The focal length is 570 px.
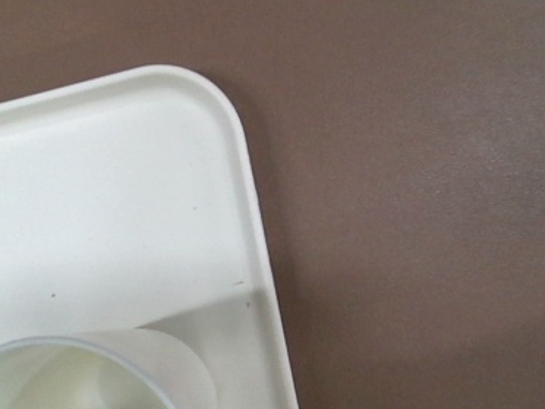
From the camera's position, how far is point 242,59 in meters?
0.223

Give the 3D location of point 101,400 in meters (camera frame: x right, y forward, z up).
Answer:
(-0.066, 0.211, -0.076)

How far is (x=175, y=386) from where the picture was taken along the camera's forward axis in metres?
0.147

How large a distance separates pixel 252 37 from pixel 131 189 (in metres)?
0.075

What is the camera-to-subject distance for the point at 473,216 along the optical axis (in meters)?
0.213

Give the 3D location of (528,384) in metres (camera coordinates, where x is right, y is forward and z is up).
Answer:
(0.093, 0.208, -0.066)

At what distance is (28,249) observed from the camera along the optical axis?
8.78 inches

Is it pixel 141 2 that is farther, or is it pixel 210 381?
pixel 141 2

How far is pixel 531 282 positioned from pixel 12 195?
7.99 inches

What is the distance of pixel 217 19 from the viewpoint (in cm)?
22.5

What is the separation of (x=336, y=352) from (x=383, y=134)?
0.276ft

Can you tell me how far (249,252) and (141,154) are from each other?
57mm

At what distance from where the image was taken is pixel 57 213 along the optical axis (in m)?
0.222

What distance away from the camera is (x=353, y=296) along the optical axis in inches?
8.46

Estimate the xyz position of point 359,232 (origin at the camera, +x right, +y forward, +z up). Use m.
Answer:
(0.033, 0.216, -0.011)

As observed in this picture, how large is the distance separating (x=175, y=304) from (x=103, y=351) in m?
0.079

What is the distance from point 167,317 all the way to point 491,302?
121 millimetres

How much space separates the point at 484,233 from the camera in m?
0.213

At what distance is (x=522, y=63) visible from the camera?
21.5 cm
